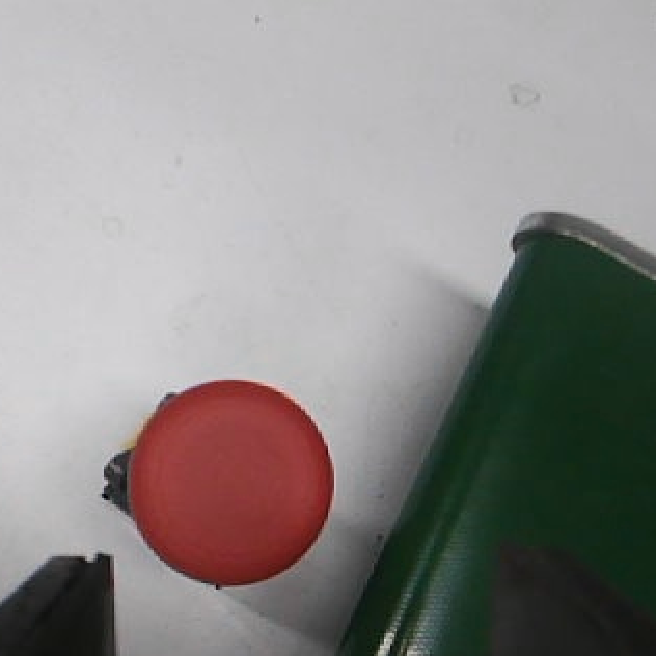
**Question:** How wide do my fingers need to spread to hold the red button, in meters? Answer in a sentence.
**Answer:** In reality, the red button is 0.038 meters wide.

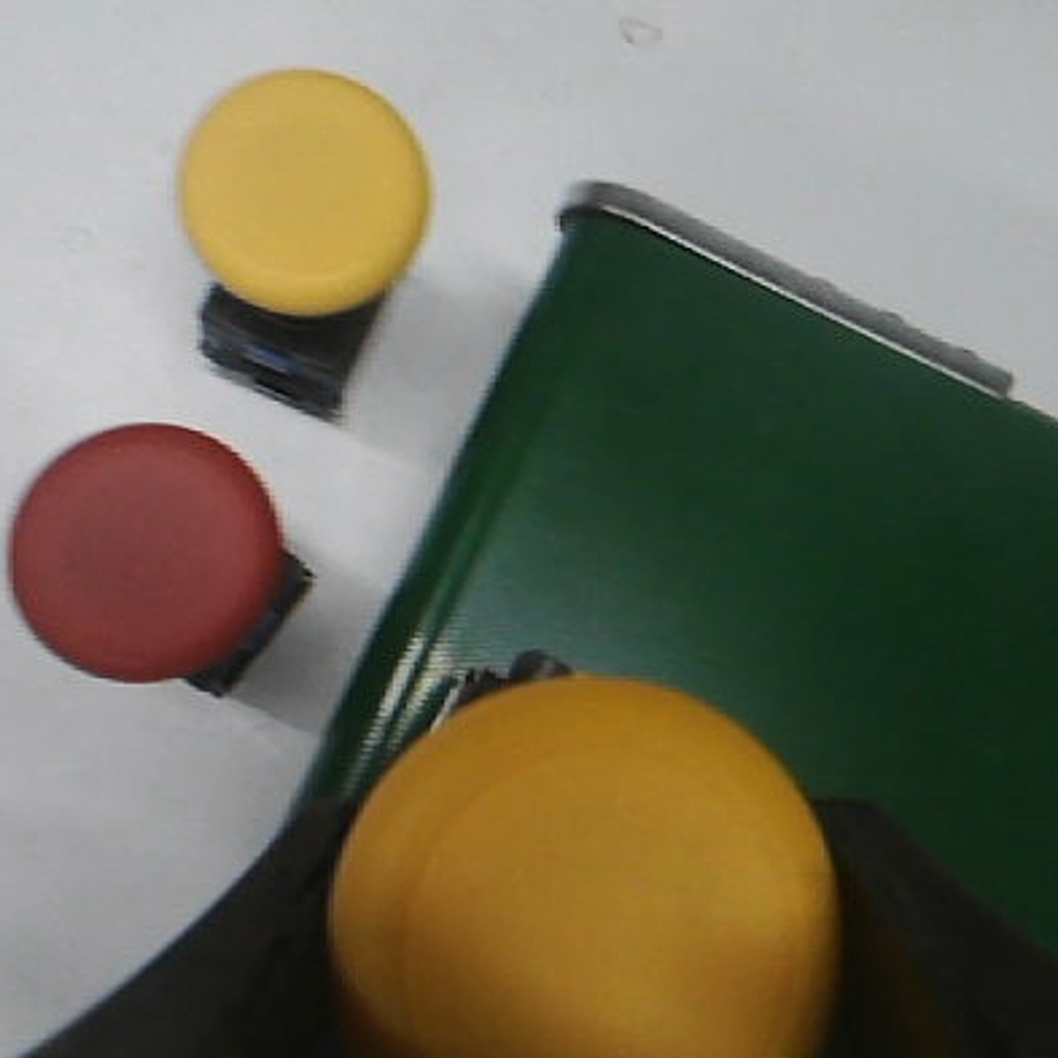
**Question:** How wide do my fingers need to spread to hold the yellow button @ (x=302, y=168), in meters? Answer in a sentence.
**Answer:** In reality, the yellow button @ (x=302, y=168) is 0.037 meters wide.

